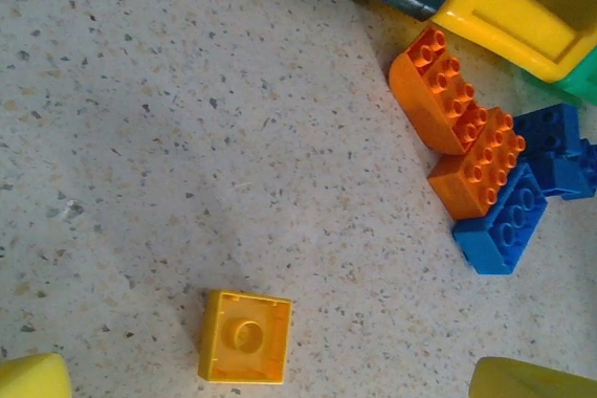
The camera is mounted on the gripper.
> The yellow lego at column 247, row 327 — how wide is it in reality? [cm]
roughly 3.3 centimetres
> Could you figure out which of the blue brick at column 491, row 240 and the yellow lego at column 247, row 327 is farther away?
The blue brick, I'd say.
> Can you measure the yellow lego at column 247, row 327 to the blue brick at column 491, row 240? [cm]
Looks like 14.5 centimetres.
